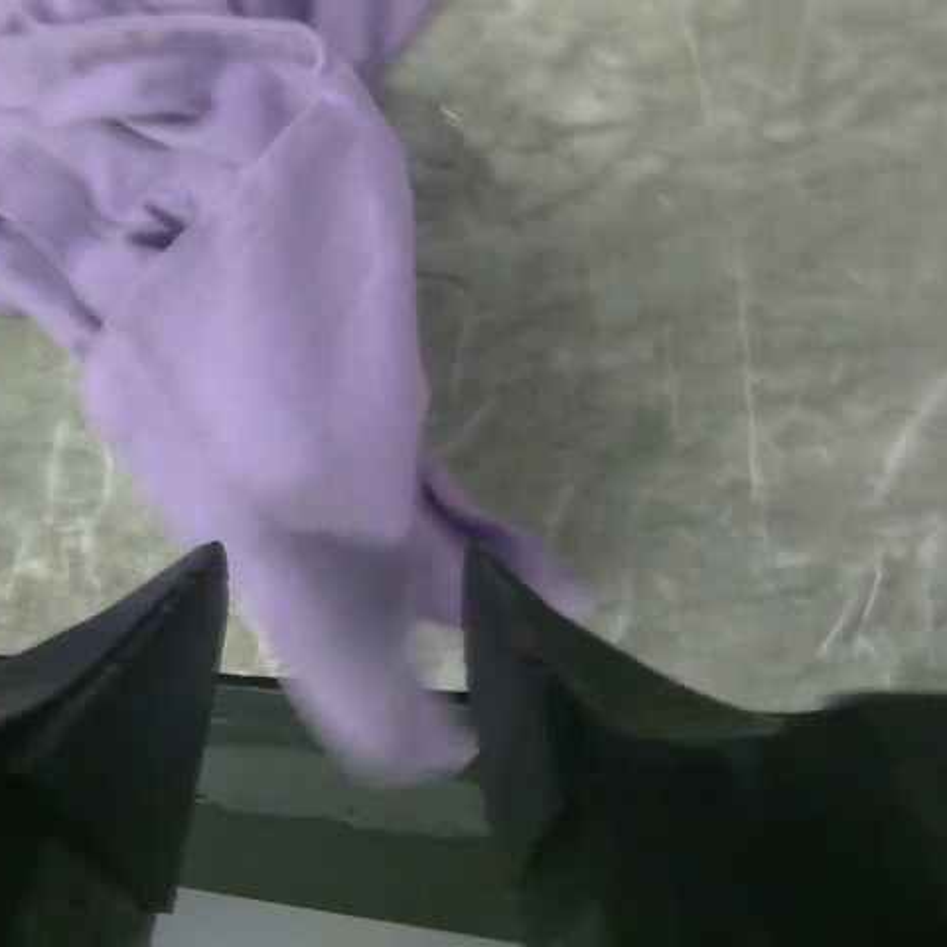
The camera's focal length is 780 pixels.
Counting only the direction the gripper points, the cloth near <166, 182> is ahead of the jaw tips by 17 centimeters.
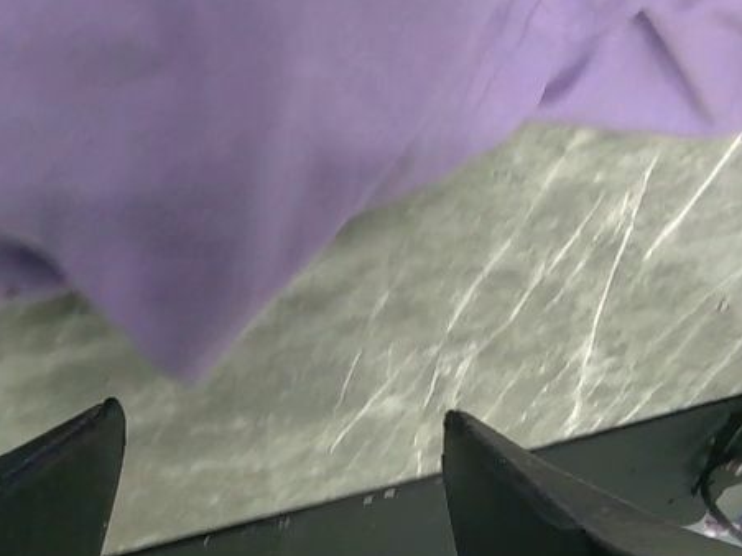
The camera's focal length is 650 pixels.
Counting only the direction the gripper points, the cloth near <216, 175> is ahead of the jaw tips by 3 centimeters.
